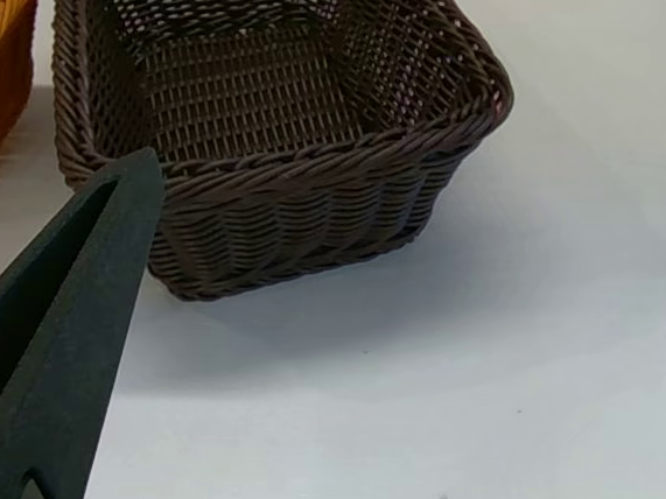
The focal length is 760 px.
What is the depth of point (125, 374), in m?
0.33
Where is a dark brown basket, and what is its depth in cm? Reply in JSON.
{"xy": [267, 48], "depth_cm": 53.9}
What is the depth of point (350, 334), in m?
0.34
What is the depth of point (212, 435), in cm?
30.3
